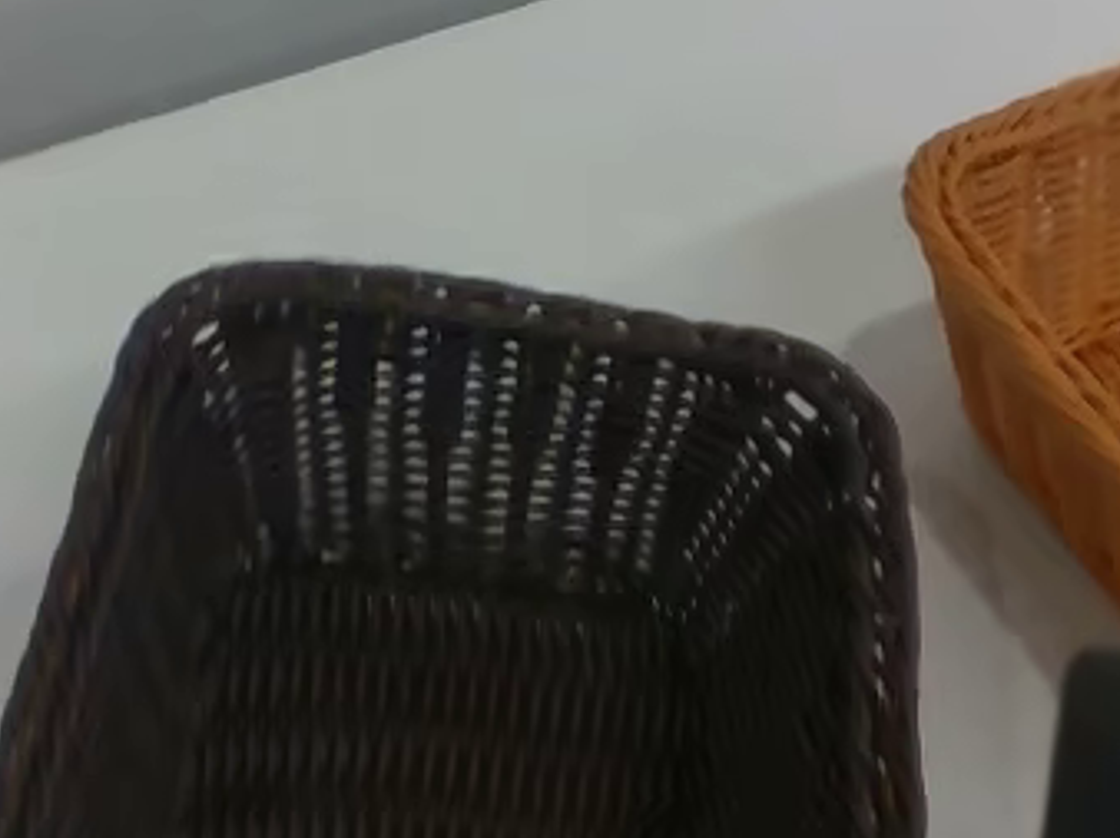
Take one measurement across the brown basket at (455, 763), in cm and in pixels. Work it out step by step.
Real span: about 20.8 cm
Edges: (14, 688), (912, 688)
Span in the image = 912 - 14 = 898 px
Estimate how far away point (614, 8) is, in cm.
80.2
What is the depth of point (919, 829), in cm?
45.5
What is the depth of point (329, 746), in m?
0.56
